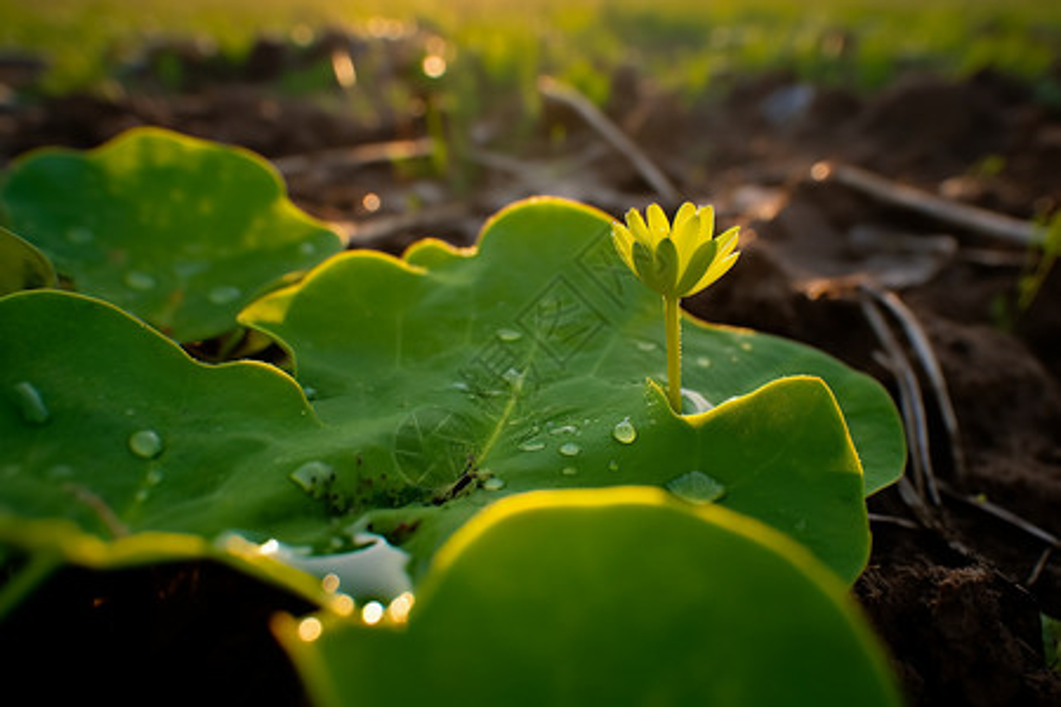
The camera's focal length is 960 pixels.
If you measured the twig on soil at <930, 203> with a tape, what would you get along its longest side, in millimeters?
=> 107 mm
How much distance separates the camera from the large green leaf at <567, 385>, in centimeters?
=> 21.5 cm
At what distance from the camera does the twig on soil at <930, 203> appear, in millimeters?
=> 437 mm
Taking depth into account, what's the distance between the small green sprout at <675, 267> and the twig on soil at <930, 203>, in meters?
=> 0.306 m
